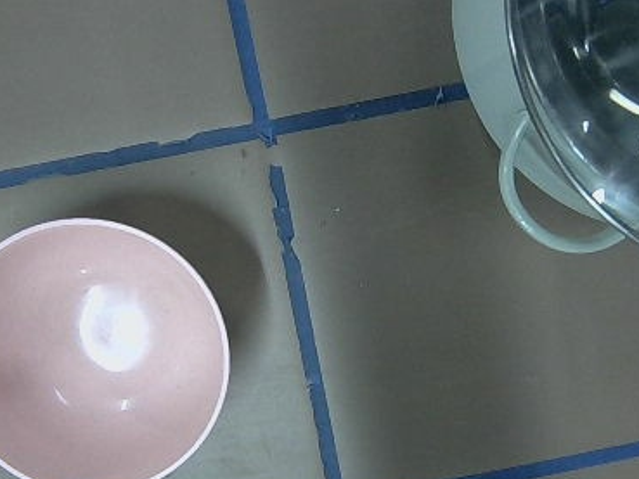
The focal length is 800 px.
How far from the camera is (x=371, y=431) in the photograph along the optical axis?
1.607 feet

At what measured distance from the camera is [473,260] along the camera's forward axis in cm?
47.8

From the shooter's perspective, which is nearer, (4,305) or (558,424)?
(4,305)

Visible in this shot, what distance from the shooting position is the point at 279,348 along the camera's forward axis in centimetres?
48.4

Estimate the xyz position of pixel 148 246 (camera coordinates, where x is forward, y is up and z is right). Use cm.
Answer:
(44.7, -0.4, -9.6)

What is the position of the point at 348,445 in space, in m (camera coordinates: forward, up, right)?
(0.491, -0.128, 0.018)

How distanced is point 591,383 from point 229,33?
0.301 meters

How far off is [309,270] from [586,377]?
0.597 ft

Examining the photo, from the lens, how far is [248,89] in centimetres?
46.7

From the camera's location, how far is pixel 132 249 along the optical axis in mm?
456

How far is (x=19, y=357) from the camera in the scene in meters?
0.462

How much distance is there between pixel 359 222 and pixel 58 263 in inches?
6.93

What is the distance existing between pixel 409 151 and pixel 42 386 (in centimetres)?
25.6

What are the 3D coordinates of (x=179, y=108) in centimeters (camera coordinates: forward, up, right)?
(46.8, 7.6, -8.1)

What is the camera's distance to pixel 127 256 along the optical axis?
46.0cm

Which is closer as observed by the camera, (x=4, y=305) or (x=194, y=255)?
(x=4, y=305)

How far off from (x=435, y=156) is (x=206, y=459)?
0.759 ft

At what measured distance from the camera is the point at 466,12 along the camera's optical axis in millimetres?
396

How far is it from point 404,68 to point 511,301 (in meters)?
0.153

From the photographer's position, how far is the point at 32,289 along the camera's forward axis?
46.0cm
